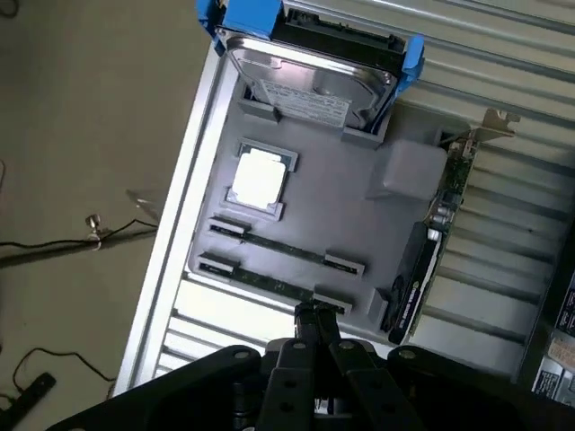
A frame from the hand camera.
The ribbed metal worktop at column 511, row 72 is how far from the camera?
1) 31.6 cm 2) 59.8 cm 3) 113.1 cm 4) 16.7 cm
1) 31.6 cm
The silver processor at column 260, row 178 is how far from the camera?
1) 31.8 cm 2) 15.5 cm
1) 31.8 cm
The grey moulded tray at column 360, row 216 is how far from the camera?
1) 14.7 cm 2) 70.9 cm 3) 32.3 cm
3) 32.3 cm
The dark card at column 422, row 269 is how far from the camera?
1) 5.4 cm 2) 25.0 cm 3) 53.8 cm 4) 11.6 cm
2) 25.0 cm
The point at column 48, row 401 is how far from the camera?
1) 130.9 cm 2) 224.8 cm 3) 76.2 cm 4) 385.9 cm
1) 130.9 cm
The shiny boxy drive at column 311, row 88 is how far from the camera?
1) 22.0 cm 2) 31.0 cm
1) 22.0 cm
